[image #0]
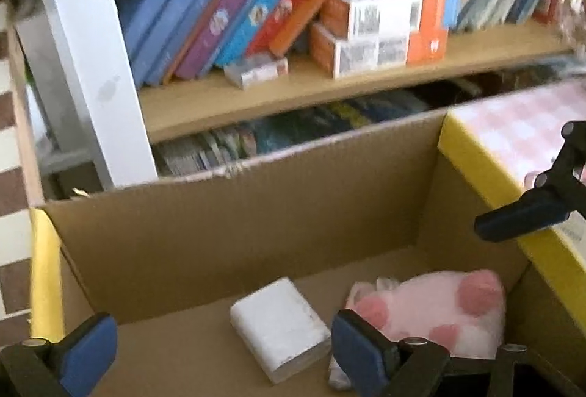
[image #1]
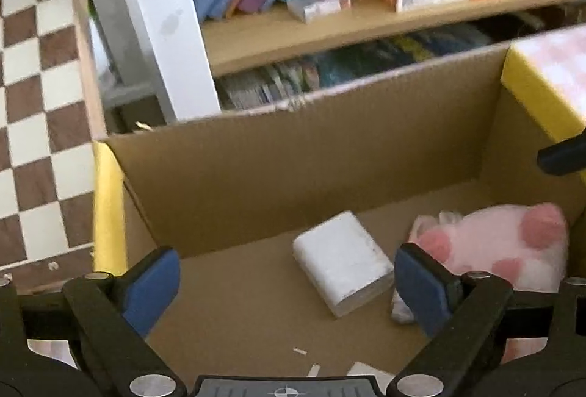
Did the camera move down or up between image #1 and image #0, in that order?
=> up
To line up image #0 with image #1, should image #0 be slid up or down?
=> up
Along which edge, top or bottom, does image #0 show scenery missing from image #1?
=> top
